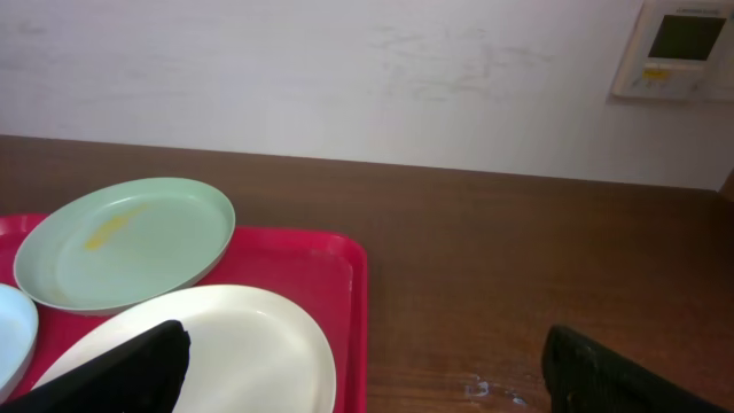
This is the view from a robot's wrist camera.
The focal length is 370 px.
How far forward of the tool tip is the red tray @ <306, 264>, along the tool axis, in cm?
Around 24.8cm to go.
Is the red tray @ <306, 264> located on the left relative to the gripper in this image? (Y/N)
Y
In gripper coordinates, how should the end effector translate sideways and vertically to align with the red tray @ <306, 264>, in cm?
Move 6.0cm to the left and 14.2cm down.
